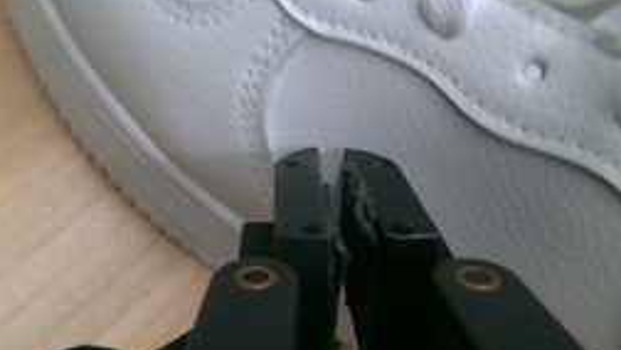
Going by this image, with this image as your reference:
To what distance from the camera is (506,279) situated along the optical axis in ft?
0.233

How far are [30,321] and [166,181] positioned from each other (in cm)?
4.6

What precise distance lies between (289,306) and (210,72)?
58mm

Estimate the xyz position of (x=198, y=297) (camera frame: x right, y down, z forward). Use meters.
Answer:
(-0.029, 0.032, 0.137)

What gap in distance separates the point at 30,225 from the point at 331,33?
0.287ft

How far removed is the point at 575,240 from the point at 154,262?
96 mm

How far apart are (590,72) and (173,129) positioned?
0.254ft

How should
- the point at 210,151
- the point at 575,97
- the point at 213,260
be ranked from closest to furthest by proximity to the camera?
the point at 575,97, the point at 210,151, the point at 213,260

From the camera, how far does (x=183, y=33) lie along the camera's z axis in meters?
0.107

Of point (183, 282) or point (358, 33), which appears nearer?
point (358, 33)

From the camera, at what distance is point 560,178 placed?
88 millimetres

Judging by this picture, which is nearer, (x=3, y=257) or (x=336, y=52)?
(x=336, y=52)

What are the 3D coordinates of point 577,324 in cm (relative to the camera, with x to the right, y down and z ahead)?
(4.5, 2.5, 9.3)

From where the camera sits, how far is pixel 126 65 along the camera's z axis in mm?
112

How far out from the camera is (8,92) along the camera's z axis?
139 mm

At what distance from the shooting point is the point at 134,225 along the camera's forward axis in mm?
138

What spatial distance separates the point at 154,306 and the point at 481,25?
0.098 meters

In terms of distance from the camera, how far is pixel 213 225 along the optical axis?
0.397ft

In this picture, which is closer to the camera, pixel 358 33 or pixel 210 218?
pixel 358 33

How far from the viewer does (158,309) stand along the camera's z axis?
132mm

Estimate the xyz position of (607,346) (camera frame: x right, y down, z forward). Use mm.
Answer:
(50, 29, 92)

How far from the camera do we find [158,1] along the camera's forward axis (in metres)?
0.107

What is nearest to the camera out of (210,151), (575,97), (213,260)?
(575,97)
